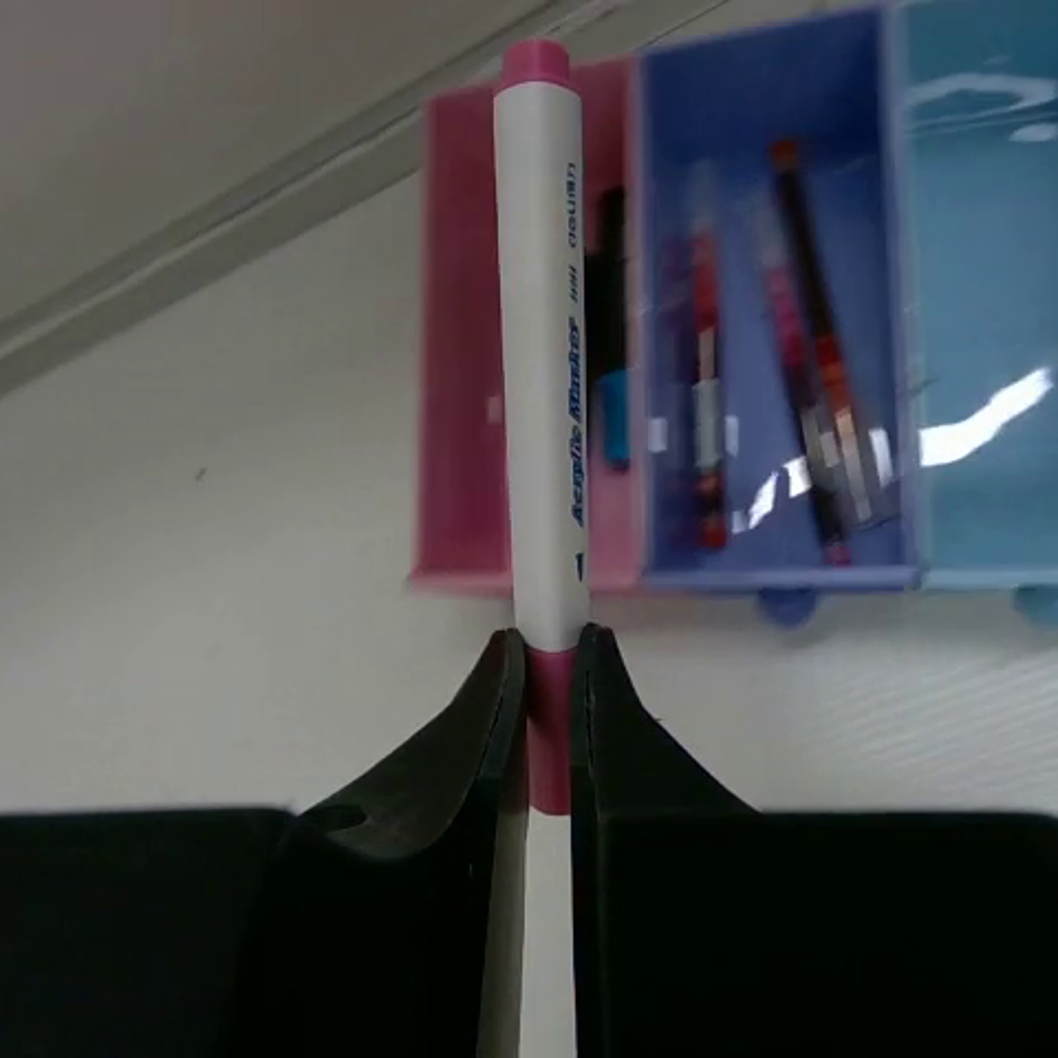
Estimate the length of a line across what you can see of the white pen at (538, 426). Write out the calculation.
True size ~ 1.2 cm
Opposite edges: (506, 427), (584, 425)
Size in pixels = sqrt((584 - 506)**2 + (427 - 425)**2) = 78 px
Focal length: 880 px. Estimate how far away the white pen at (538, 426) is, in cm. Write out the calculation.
Depth = focal length * true size / size in pixels = 880 * 1.2 / 78 = 13.5 cm
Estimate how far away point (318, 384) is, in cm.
37.4
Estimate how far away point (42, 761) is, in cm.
39.8
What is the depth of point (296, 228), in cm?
39.0
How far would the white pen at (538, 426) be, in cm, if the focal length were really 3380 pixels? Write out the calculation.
Depth = focal length * true size / size in pixels = 3380 * 1.2 / 78 = 52.0 cm
